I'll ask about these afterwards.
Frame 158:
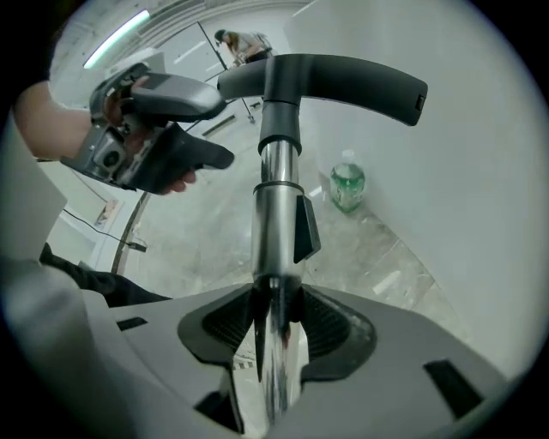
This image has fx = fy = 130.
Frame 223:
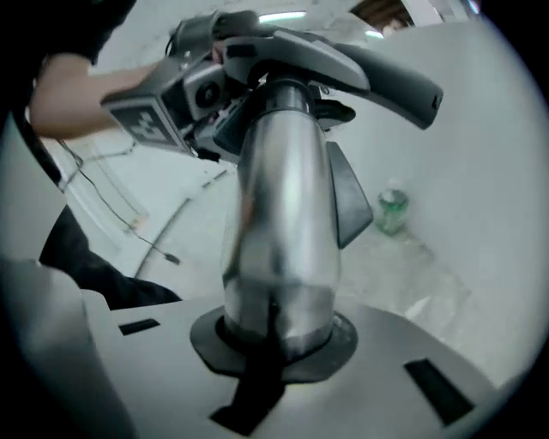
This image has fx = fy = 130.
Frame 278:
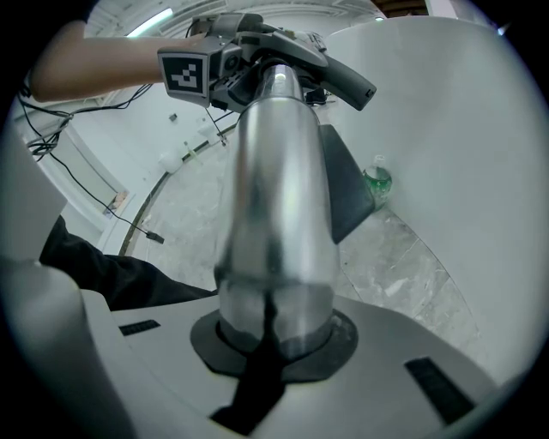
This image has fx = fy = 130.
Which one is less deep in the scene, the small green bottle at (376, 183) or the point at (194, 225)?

the small green bottle at (376, 183)

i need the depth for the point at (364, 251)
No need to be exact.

37cm

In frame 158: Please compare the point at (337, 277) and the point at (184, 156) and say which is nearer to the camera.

the point at (184, 156)

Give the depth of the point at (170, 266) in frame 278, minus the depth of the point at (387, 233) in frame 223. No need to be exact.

25cm

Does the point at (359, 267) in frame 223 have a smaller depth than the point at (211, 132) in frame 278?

yes

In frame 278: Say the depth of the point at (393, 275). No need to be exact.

29cm

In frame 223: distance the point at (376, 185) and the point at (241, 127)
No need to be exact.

55cm

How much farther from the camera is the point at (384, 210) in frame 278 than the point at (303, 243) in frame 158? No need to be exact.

31cm

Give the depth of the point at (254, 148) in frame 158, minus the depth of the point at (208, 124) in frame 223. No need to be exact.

97cm

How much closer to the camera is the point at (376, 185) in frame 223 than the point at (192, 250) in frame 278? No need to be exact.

22cm

